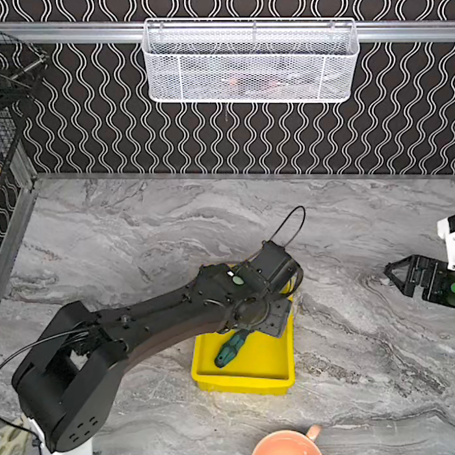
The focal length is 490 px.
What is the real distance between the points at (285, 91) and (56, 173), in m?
0.672
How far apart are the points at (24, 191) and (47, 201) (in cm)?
12.8
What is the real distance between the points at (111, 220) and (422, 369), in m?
0.743
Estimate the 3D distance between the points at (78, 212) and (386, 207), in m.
0.741
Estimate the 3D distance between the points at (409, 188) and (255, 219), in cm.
39.9
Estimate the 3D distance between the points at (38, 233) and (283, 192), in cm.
58.9
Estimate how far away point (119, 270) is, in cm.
105.3
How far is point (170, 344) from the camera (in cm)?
56.8
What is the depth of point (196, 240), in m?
1.103
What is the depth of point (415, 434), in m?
0.846
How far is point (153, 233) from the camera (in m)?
1.122
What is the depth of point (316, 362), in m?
0.925
